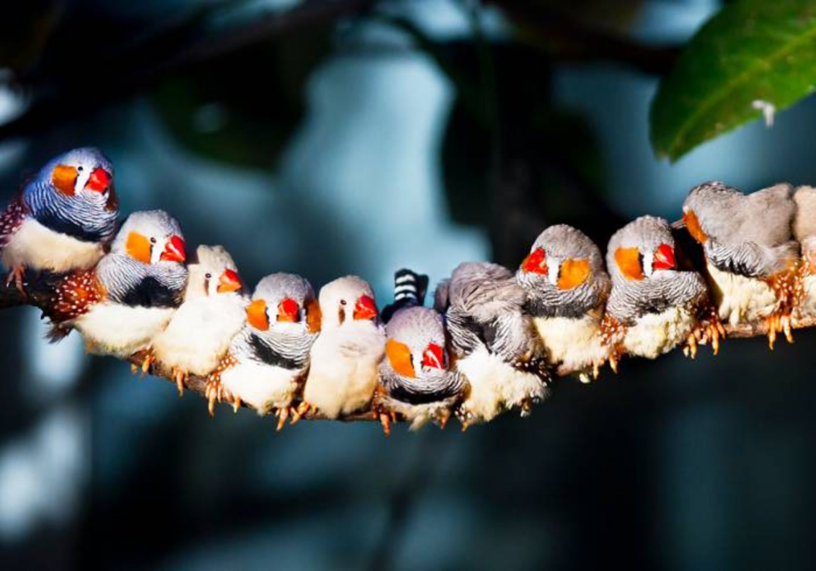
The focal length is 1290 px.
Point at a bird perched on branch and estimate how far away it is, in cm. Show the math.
Location: (746, 252)
Opposite edges: (719, 182), (773, 346)
Apparent size = sqrt((773 - 719)^2 + (346 - 182)^2) = 173 px
Actual size: about 8.6 cm
Distance = focal length * actual size / apparent size = 1290 * 8.6 / 173 = 64.1 cm
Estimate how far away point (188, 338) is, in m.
0.631
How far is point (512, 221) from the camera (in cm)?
93.0
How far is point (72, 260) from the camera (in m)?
0.609
